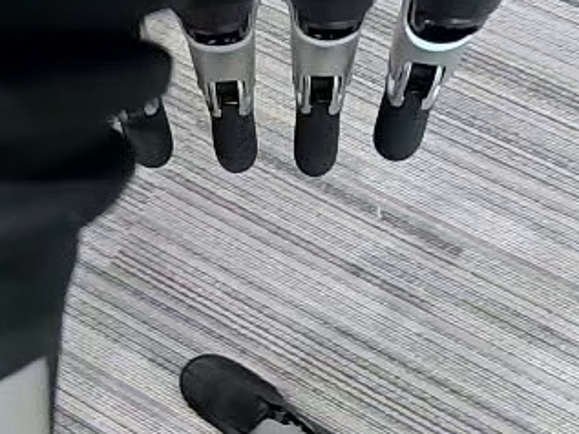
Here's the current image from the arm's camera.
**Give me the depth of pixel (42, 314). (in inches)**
2.6 inches.

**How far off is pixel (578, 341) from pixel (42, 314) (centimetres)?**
59.5 centimetres.

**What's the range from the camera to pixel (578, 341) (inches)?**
22.0 inches.

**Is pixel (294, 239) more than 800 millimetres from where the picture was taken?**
No.

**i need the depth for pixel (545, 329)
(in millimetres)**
564 millimetres.

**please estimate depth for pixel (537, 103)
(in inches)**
25.4 inches.

